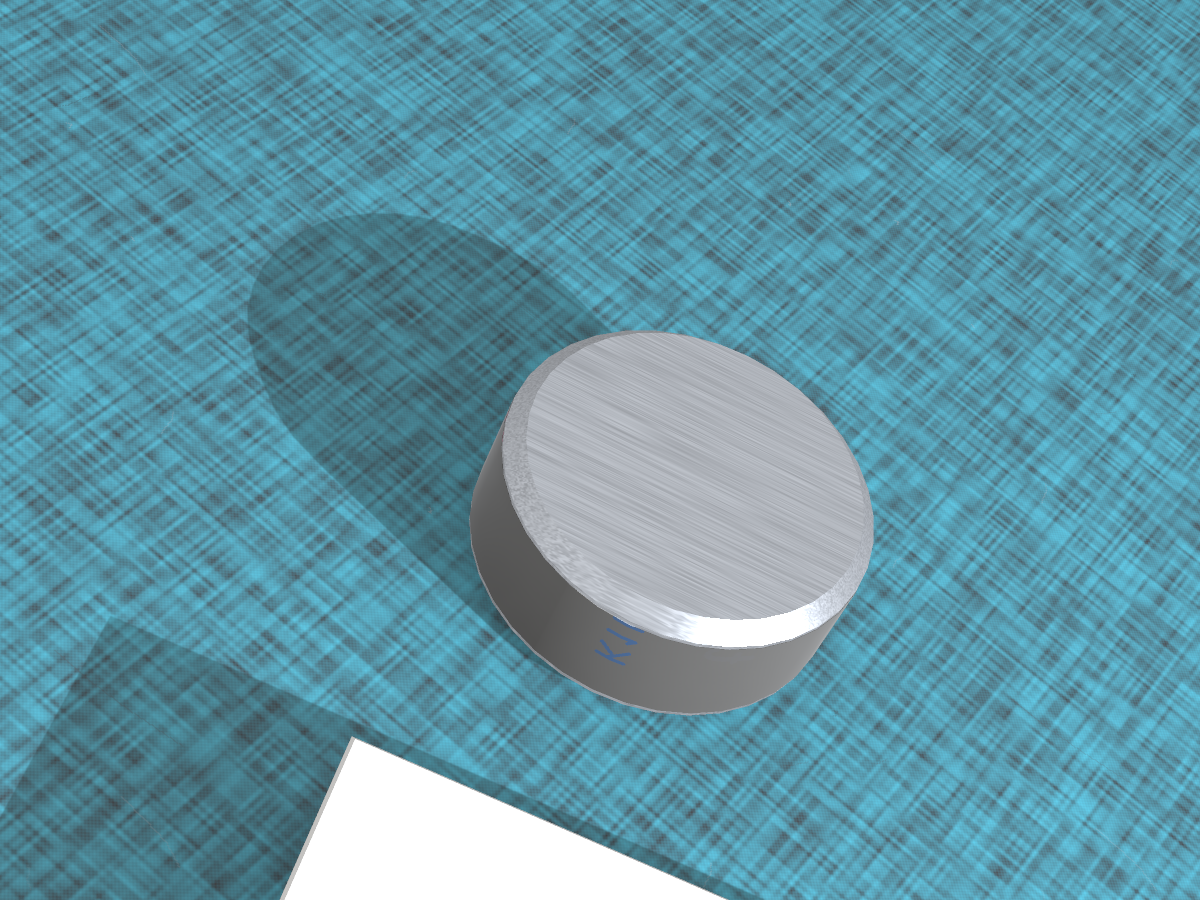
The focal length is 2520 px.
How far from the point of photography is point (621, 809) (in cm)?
52.6

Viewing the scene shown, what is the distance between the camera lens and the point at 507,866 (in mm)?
475

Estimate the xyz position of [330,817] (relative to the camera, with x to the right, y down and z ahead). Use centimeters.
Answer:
(-5.0, 6.9, 47.0)

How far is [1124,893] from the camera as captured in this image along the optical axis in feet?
1.813

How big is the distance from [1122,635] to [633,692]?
135 millimetres

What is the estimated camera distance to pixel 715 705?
540mm

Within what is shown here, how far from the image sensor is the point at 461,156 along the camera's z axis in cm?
63.0

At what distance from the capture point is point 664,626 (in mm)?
517

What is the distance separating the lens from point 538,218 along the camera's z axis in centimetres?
62.5

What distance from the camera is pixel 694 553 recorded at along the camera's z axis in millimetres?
528

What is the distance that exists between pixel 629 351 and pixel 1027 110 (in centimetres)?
20.6

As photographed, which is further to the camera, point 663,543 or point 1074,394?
point 1074,394

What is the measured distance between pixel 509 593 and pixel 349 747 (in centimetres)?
6.7

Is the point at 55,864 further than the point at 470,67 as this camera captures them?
No

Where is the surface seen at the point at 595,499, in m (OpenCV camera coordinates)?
(-0.001, 0.010, 0.529)

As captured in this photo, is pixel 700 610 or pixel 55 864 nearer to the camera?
pixel 55 864

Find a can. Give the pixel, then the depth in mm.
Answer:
(669, 522), 531 mm

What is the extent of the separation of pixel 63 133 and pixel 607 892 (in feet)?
0.768
